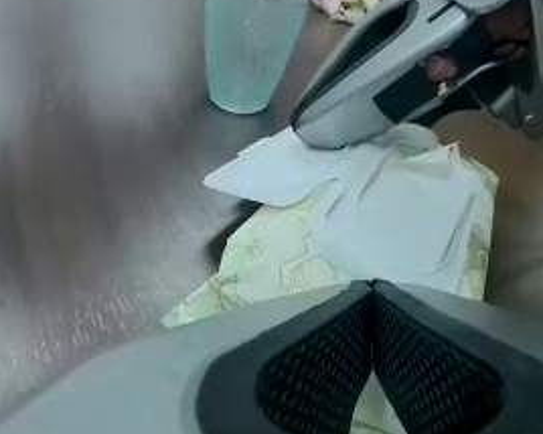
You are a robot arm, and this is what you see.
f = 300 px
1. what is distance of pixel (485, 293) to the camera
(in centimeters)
17.7
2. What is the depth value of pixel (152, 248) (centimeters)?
16.3
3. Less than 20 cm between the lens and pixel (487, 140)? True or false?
False.
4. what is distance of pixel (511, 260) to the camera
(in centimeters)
19.7
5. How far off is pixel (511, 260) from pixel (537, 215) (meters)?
0.092
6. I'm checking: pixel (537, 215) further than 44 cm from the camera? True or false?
False.
